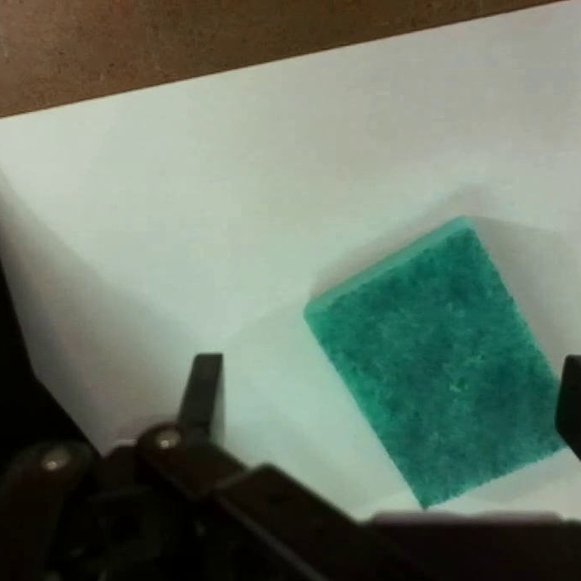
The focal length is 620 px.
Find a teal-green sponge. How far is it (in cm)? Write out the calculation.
Position in the image: (421, 329)
Edges: (382, 260), (502, 475)
Apparent size = sqrt((502 - 382)^2 + (475 - 260)^2) = 246 px
Real size: about 8.6 cm
Distance from the camera = focal length * real size / apparent size = 620 * 8.6 / 246 = 21.7 cm
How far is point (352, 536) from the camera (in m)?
0.083
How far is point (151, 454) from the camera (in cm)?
11.0
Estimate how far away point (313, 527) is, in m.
0.085
